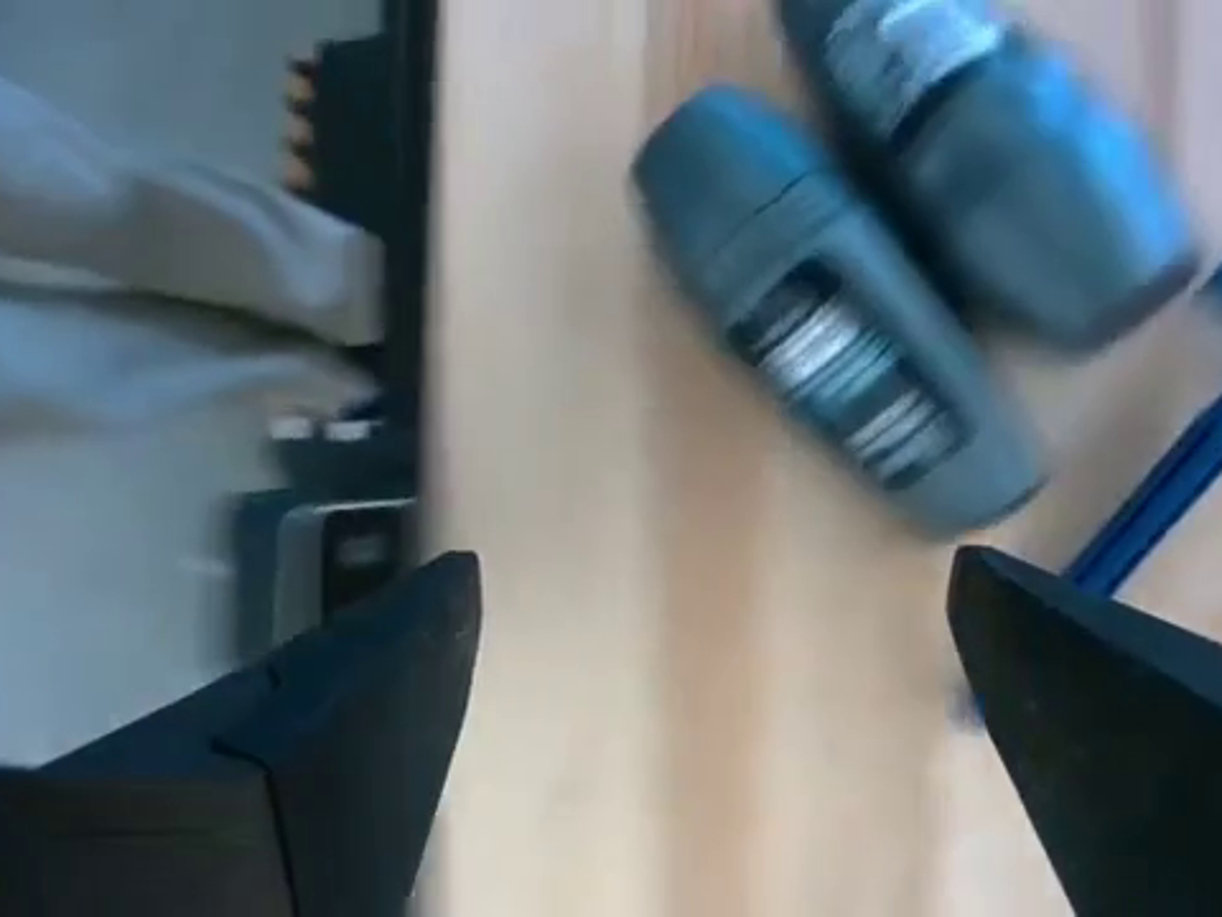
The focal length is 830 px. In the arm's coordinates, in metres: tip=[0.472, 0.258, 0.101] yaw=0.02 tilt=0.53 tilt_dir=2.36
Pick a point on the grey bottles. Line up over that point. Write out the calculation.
Grey bottles: pixel (859, 327)
Where the gripper would land: (855, 540)
Error right in the picture ≈ 0.006 m
Error up in the picture ≈ 0.045 m
Picture right, in the arm's axes = (cos(yaw), sin(yaw)) = (cos(0.02), sin(0.02)) = (1.000, 0.020)
Picture up, in the arm's axes = (-sin(yaw), cos(yaw)) = (-0.020, 1.000)
Move = error right * picture right + error up * picture up = 0.006 * (1.000, 0.020) + 0.045 * (-0.020, 1.000) = (0.005, 0.045) m
New position = tip + move = (0.472, 0.258) + (0.005, 0.045) = (0.477, 0.303) m
Distance to move = sqrt(0.005^2 + 0.045^2) = 0.045 m
Lined up before the move (within 0.02 m)? 0.045 >= 0.02, so no
